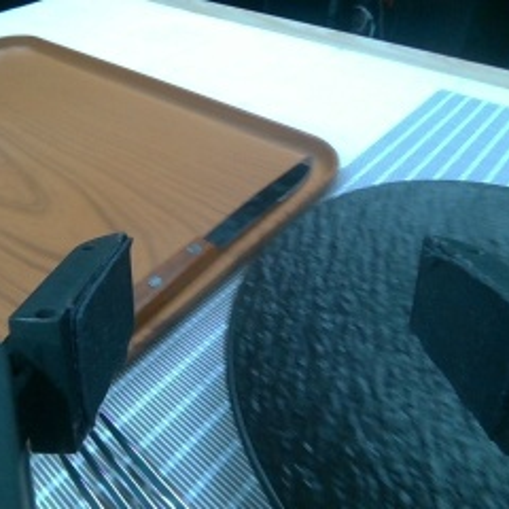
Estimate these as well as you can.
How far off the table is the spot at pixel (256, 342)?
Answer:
roughly 2.0 cm
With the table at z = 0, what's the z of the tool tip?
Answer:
roughly 7.7 cm
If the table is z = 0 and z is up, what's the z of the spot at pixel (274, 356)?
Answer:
roughly 1.8 cm
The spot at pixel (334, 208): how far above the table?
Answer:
roughly 2.1 cm
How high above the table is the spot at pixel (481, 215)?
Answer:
roughly 1.8 cm
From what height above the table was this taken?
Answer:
roughly 16.0 cm
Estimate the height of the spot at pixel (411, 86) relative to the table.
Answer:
roughly 0.0 cm
